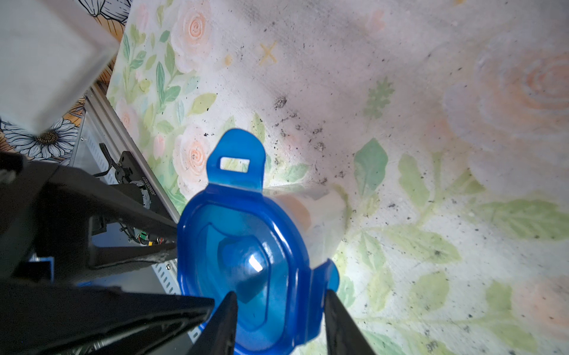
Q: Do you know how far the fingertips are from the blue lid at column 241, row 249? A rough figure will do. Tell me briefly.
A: The distance separating the blue lid at column 241, row 249 from the fingertips is 3 cm.
